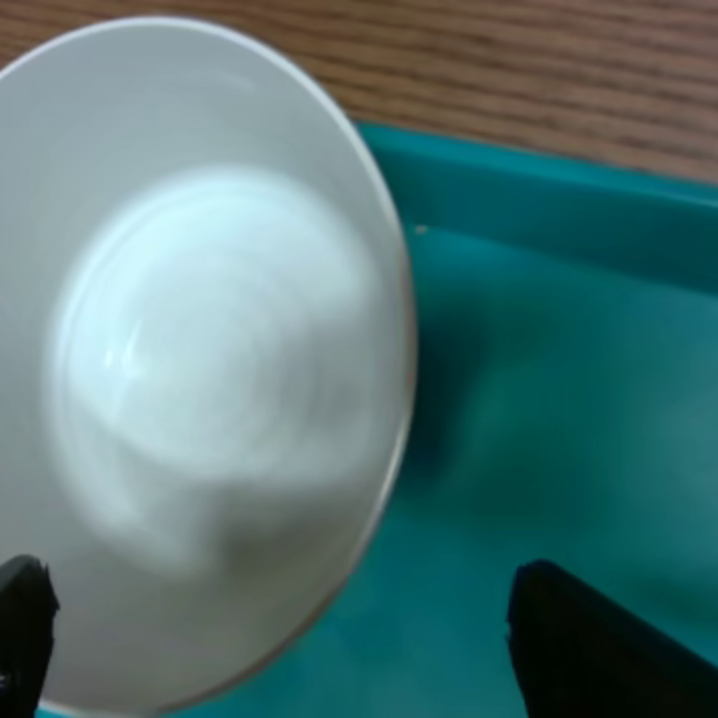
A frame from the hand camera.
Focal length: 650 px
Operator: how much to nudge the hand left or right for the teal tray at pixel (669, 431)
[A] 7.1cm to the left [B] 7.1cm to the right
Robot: B
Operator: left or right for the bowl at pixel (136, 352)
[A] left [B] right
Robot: A
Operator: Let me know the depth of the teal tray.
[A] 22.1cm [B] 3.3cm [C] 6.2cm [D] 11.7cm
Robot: D
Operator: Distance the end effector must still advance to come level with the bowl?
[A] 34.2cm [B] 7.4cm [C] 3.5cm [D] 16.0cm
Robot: B
